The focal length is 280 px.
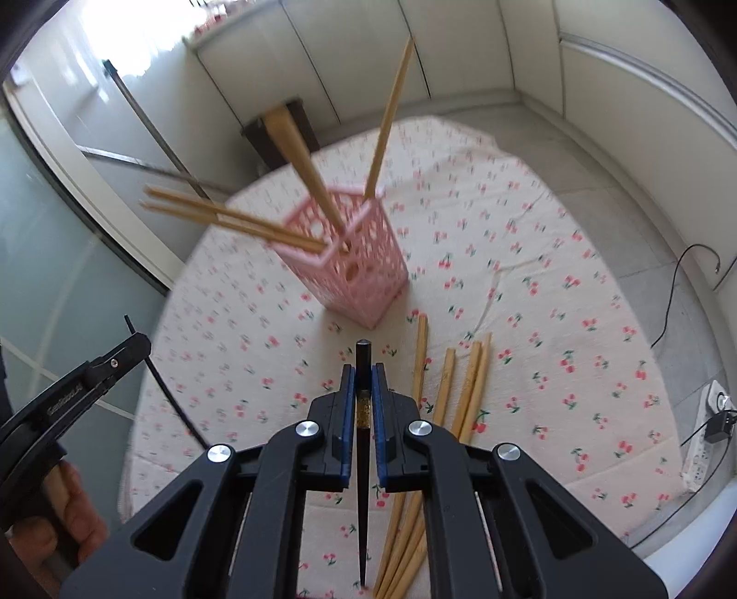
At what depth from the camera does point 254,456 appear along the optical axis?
0.207 feet

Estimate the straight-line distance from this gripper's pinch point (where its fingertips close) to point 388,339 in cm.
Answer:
11.9

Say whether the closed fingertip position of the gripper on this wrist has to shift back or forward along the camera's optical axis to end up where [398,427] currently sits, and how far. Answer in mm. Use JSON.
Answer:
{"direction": "back", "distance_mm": 56}

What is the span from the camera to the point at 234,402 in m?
0.26

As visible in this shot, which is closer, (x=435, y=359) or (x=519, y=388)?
(x=519, y=388)

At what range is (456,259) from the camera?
10.47 inches

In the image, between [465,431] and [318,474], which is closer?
[318,474]

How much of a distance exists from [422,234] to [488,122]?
0.96 meters

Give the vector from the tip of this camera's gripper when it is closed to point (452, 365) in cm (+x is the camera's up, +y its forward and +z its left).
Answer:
(-1.0, 8.1, -6.8)

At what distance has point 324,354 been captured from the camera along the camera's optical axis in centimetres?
26.0

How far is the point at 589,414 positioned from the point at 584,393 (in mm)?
18

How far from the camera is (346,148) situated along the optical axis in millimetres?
467

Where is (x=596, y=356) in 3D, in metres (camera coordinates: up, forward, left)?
(-0.042, 0.168, -0.187)

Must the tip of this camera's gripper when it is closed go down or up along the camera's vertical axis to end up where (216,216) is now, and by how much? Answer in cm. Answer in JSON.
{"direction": "up", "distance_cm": 10.4}

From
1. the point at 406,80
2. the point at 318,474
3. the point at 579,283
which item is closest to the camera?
the point at 318,474

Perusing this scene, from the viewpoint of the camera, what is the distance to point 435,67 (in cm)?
81.0

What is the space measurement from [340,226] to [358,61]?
3.549ft

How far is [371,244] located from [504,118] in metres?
1.11

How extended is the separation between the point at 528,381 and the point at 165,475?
39.8 centimetres

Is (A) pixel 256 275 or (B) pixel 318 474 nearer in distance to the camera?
(B) pixel 318 474

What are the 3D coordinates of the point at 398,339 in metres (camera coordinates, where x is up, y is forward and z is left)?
(-0.030, 0.243, -0.030)

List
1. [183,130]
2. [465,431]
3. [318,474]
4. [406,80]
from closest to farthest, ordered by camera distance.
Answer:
[318,474]
[465,431]
[183,130]
[406,80]

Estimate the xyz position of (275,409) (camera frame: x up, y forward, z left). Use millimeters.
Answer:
(-98, 244, 82)

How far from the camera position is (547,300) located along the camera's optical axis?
0.689 feet

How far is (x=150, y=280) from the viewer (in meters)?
0.43

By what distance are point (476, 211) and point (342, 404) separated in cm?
28.1

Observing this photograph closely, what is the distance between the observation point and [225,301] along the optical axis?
35.6 centimetres
